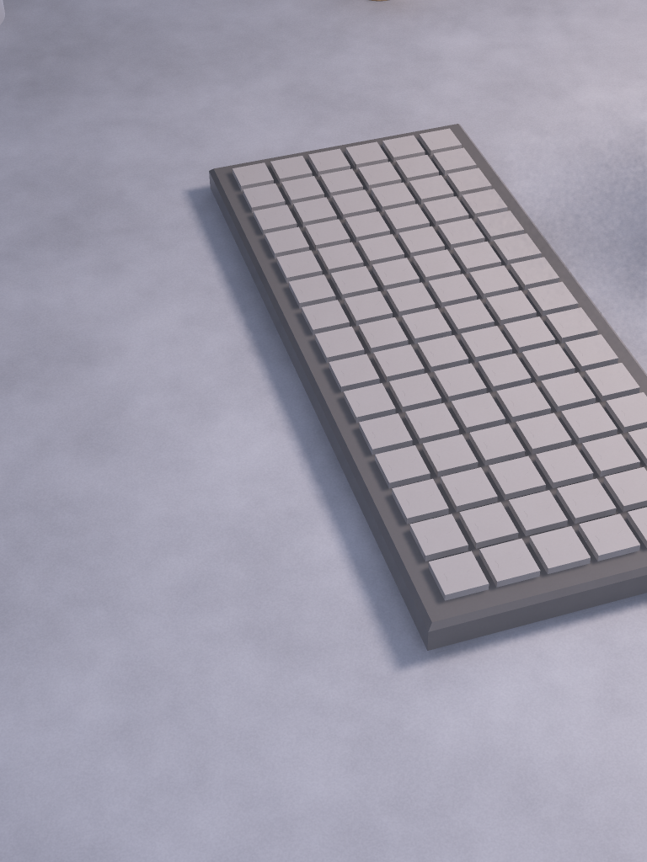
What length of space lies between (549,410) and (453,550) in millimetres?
84

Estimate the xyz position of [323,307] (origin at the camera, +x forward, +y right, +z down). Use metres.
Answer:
(0.607, 0.000, -0.052)

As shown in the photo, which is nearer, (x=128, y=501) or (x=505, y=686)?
(x=505, y=686)

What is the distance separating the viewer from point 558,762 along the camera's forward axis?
1.506ft

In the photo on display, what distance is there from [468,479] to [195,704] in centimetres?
13.1

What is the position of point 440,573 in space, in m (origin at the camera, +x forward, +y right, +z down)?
(0.496, 0.040, 0.049)

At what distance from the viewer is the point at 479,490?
0.526 m

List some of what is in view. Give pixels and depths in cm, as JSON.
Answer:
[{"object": "keyboard", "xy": [452, 377], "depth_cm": 57.2}]

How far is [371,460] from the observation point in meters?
0.542

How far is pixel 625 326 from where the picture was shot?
621 millimetres

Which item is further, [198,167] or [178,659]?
[198,167]

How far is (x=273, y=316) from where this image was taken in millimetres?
621

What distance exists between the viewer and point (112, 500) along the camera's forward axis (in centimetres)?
54.9

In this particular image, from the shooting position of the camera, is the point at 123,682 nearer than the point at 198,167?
Yes

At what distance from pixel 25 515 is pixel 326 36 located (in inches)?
15.47

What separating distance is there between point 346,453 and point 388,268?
4.47 inches

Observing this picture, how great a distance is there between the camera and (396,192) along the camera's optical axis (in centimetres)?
67.0

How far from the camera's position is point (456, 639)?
1.612 feet
